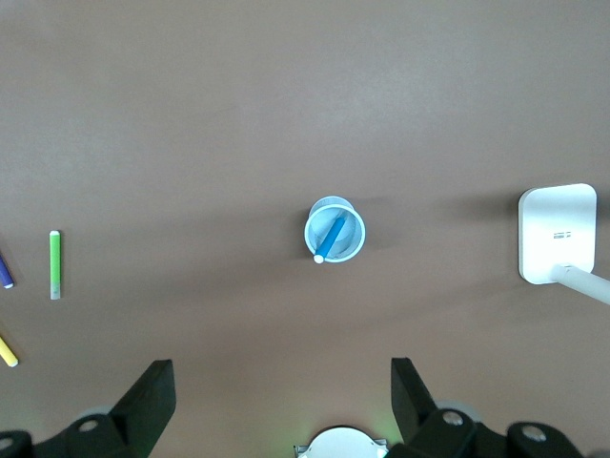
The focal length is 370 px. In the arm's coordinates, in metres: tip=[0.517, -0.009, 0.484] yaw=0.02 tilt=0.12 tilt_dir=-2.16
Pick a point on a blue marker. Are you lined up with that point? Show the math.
Blue marker: at (325, 247)
Going straight down, the gripper lands at: (315, 214)
Error right in the image ≈ 0.015 m
Error up in the image ≈ -0.049 m
Image right, in the arm's axes = (cos(yaw), sin(yaw)) = (cos(0.02), sin(0.02)) = (1.000, 0.020)
Image up, in the arm's axes = (-sin(yaw), cos(yaw)) = (-0.020, 1.000)
Move = error right × image right + error up × image up = 0.015 × (1.000, 0.020) + (-0.049) × (-0.020, 1.000) = (0.016, -0.049) m
Goal = tip + move = (0.517, -0.009) + (0.016, -0.049) = (0.533, -0.058) m
Distance to move = √(0.016² + (-0.049)²) = 0.052 m
Lined up (within 0.02 m)? 0.052 ≥ 0.02, so no
